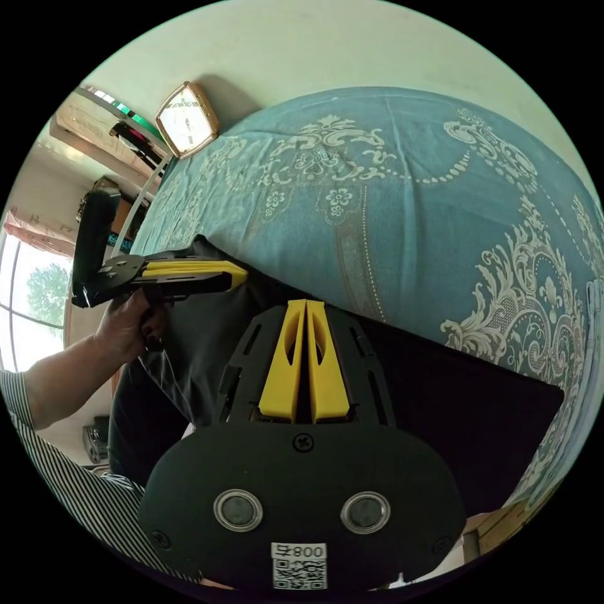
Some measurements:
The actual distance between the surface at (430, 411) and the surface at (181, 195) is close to 1.08 meters.
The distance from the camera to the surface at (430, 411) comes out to 0.17 meters.
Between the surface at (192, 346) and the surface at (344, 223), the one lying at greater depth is the surface at (192, 346).
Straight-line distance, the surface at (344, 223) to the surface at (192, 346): 0.38 meters.
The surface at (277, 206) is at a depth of 0.34 meters.
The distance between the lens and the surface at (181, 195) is 0.61 meters.
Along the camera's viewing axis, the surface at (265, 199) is 0.37 meters out.
